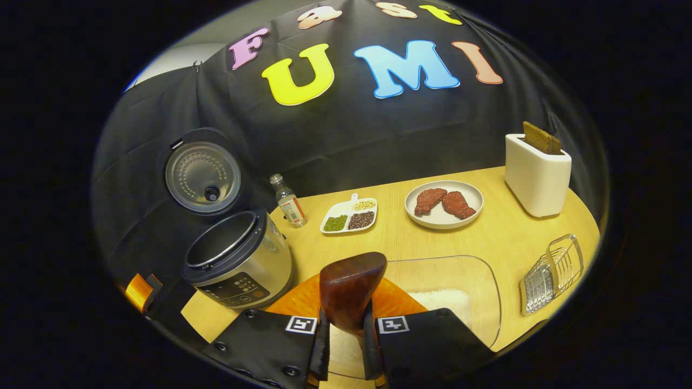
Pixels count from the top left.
Next, the distance between the small bottle @ (288, 202) and the dark wooden spoon @ (351, 283).
Answer: Approx. 46.1 cm
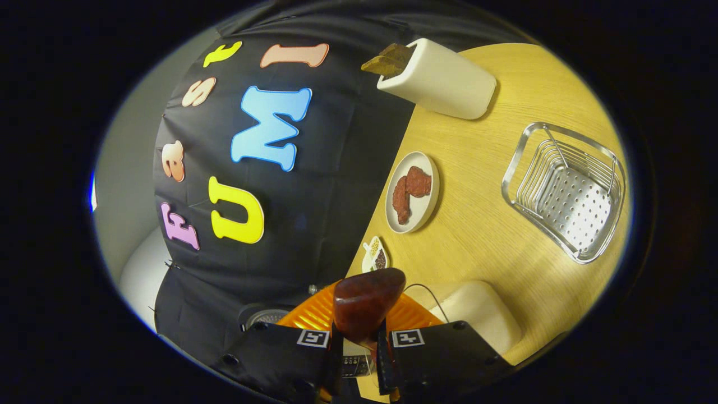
Next, the distance between pixel (300, 111) and pixel (374, 119).
Answer: Approx. 26.9 cm
